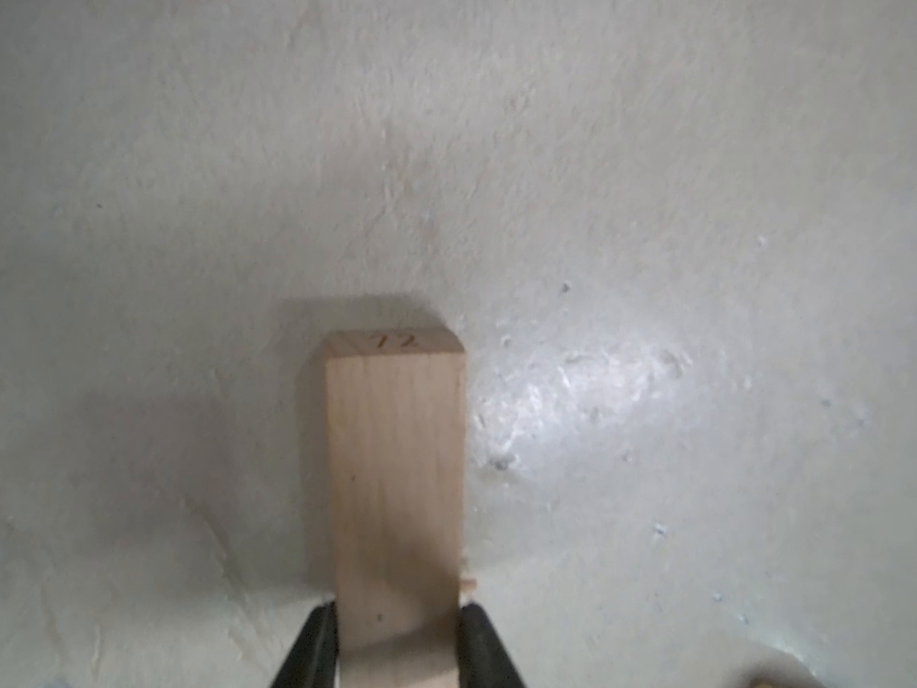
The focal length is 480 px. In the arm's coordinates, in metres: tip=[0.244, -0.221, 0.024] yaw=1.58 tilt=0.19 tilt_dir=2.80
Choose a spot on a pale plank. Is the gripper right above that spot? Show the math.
Pale plank: pixel (396, 479)
Where the gripper would land: (394, 588)
Error right in the picture ≈ 0.000 m
Error up in the picture ≈ 0.027 m
Picture right, in the arm's axes = (cos(yaw), sin(yaw)) = (cos(1.58), sin(1.58)) = (-0.009, 1.000)
Picture up, in the arm's axes = (-sin(yaw), cos(yaw)) = (-1.000, -0.009)
Move = error right · picture right + error up · picture up = 0.000 · (-0.009, 1.000) + 0.027 · (-1.000, -0.009) = (-0.027, 0.000) m
Target = tip + move = (0.244, -0.221) + (-0.027, 0.000) = (0.217, -0.221) m
Distance to move = √((-0.027)² + 0.000²) = 0.027 m
Lined up (within 0.02 m)? 0.027 ≥ 0.02, so no
